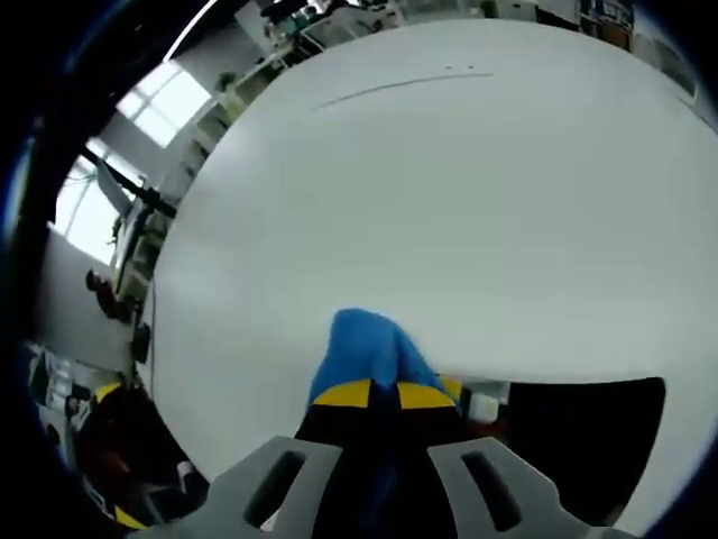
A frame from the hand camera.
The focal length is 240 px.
Input: Estimate depth: pixel 454,410. Answer in cm.
Output: Roughly 7.8cm.
Input: So how far is pixel 331,285 from pixel 205,419, in cm?
Output: Roughly 22.7cm.
Input: Can you measure pixel 214,177 to pixel 187,236, in cm?
Output: Roughly 15.1cm.
